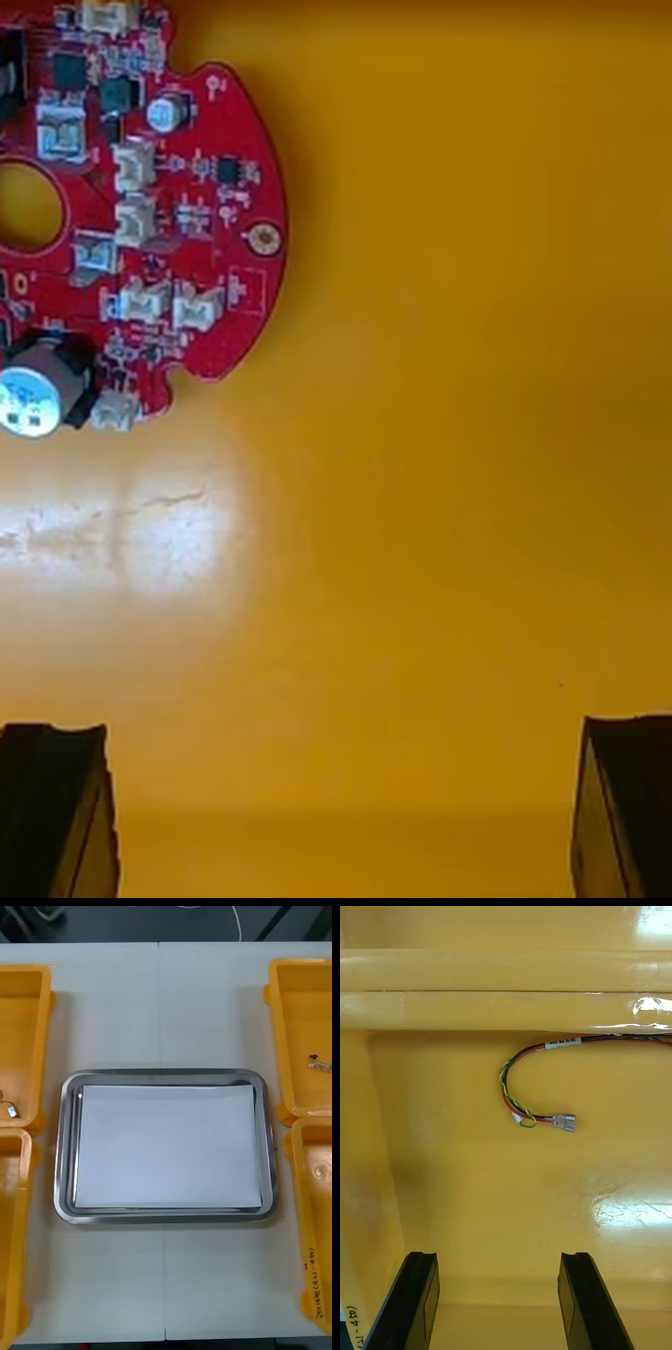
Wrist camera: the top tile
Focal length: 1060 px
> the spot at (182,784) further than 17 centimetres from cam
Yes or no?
Yes
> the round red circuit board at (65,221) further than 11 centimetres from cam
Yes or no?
Yes
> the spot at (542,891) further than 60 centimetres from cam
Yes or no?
No
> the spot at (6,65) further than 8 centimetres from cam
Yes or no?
Yes
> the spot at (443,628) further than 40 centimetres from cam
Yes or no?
No
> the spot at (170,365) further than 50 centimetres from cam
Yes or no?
No
